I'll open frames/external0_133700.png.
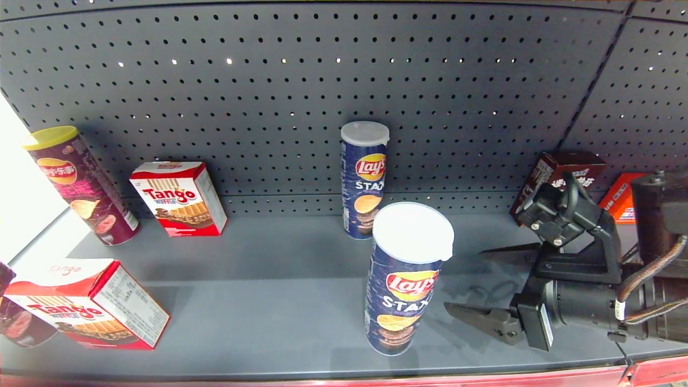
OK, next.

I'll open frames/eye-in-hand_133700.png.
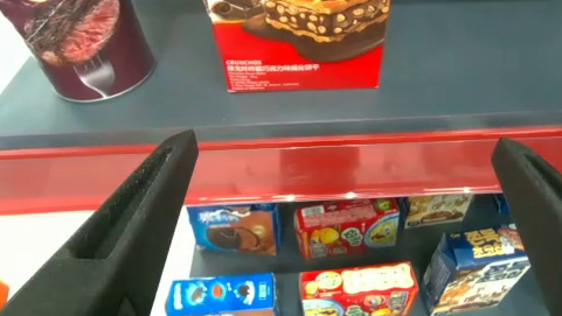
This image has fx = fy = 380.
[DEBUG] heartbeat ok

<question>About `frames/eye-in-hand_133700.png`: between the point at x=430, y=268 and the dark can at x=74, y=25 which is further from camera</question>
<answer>The point at x=430, y=268</answer>
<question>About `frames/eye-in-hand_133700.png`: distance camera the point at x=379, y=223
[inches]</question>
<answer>Approximately 21.1 inches</answer>
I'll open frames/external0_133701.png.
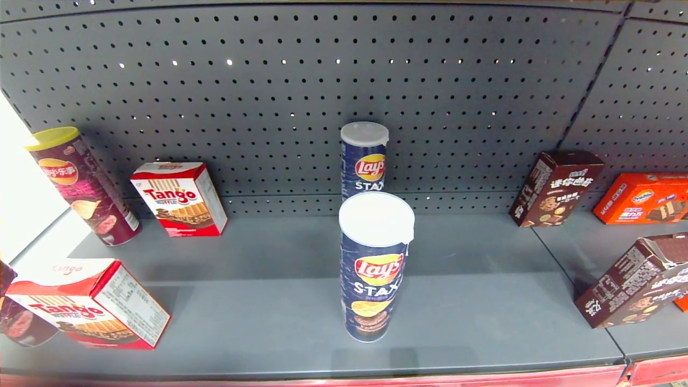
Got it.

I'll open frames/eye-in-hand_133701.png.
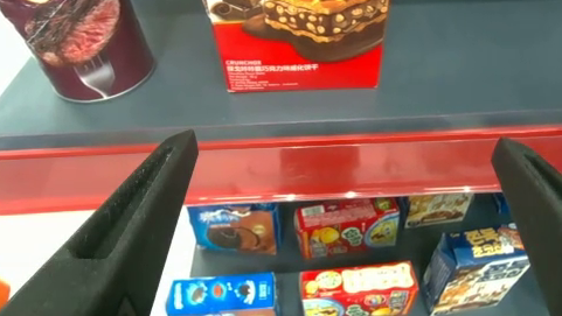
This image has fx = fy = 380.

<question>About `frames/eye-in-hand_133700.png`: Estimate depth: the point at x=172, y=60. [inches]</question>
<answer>Approximately 11.0 inches</answer>
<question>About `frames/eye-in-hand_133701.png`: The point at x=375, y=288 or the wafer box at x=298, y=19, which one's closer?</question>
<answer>The wafer box at x=298, y=19</answer>
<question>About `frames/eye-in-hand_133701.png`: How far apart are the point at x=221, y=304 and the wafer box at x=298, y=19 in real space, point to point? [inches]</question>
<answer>Approximately 14.9 inches</answer>
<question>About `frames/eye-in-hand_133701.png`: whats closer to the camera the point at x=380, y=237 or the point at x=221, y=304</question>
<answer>The point at x=221, y=304</answer>
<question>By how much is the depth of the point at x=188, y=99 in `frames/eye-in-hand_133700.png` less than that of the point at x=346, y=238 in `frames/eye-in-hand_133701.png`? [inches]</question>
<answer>12.0 inches</answer>
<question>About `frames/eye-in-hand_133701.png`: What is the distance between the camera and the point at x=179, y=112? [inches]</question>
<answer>Approximately 9.5 inches</answer>
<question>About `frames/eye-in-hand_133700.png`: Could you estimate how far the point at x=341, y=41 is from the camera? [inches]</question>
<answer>Approximately 8.6 inches</answer>
